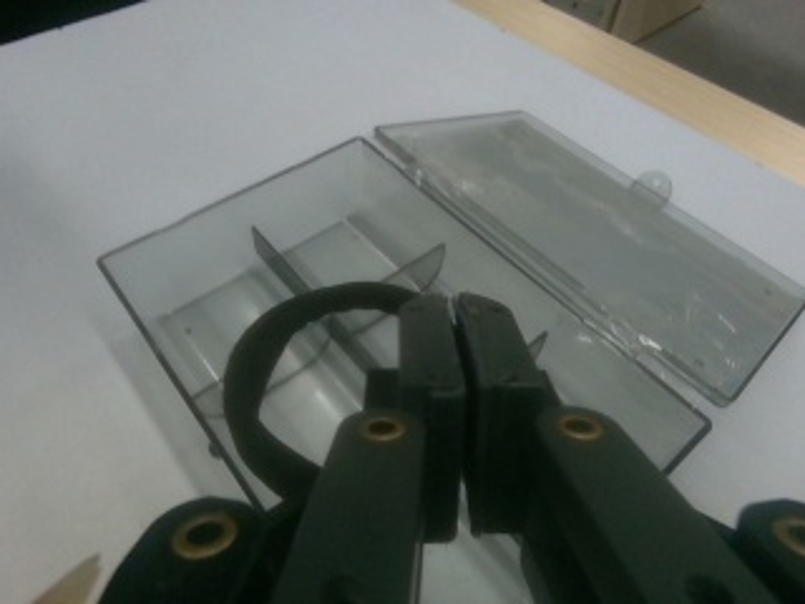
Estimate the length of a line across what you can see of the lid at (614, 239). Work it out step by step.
Actual span ≈ 18.9 cm
Endpoints: (463, 119), (763, 357)
Span in the image = √((763 - 463)² + (357 - 119)²) = 383 px
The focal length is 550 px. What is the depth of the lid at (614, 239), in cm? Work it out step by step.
Distance from the camera = focal length · actual span / span in the image = 550 · 18.9 / 383 = 27.1 cm
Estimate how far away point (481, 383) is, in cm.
7.6
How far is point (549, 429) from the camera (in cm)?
6.9
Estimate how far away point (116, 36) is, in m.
0.38
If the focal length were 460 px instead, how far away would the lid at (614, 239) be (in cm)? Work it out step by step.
Distance from the camera = focal length · actual span / span in the image = 460 · 18.9 / 383 = 22.7 cm
